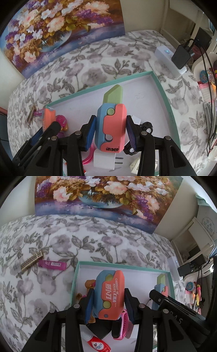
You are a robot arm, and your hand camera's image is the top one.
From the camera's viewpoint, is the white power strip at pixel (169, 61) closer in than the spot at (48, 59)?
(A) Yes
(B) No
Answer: A
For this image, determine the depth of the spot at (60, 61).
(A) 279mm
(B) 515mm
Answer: A
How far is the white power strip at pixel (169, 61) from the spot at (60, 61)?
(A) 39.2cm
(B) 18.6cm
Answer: A
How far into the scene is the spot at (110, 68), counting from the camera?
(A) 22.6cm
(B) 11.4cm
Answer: A
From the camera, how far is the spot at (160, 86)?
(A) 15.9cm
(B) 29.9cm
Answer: A
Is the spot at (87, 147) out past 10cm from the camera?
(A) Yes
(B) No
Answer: B
